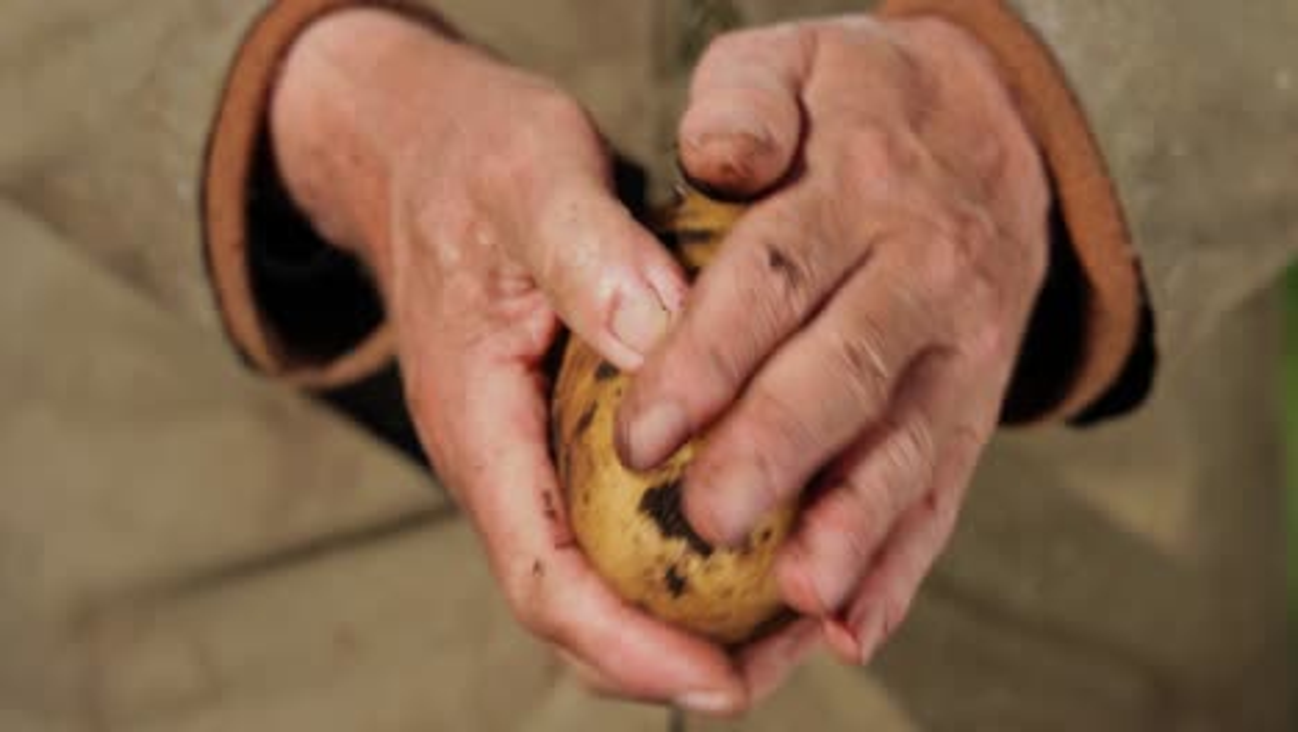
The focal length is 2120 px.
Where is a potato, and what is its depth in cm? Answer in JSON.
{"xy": [653, 503], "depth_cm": 50.1}
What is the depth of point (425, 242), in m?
0.562
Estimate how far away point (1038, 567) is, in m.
0.721
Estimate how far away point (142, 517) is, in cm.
69.7
